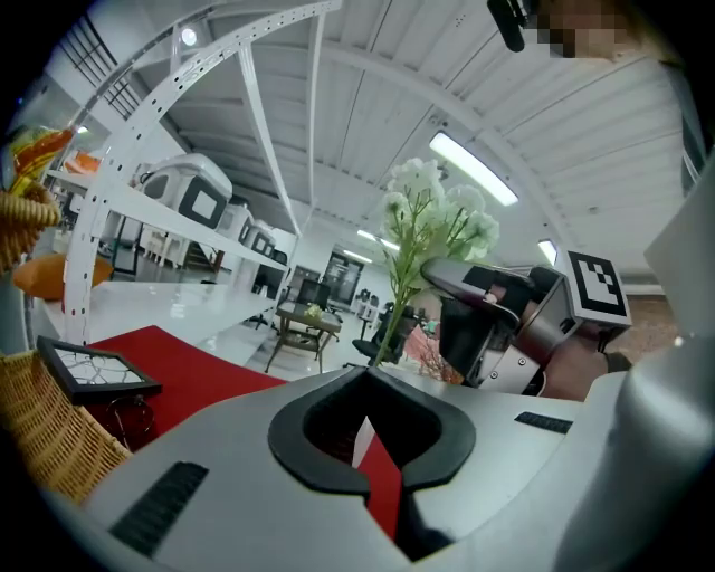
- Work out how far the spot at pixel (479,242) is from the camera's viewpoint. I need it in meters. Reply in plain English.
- About 0.17 m.
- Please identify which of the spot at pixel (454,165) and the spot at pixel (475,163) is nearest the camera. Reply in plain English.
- The spot at pixel (475,163), I think.
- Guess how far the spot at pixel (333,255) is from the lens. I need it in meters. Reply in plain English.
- Roughly 4.61 m from the viewpoint.
